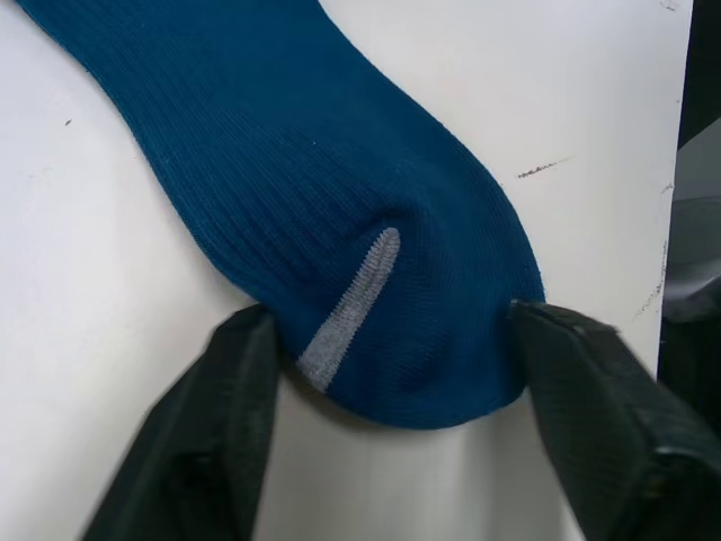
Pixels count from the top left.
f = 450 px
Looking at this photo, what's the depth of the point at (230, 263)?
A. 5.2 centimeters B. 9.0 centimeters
B
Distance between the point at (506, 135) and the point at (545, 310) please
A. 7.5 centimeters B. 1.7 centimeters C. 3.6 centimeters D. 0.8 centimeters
A
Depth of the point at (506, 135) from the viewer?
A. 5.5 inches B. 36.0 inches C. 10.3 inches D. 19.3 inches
A
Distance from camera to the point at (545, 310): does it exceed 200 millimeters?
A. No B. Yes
A
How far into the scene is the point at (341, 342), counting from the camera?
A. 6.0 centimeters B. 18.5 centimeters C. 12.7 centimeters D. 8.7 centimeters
D
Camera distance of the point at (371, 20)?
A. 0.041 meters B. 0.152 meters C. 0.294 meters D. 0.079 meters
B
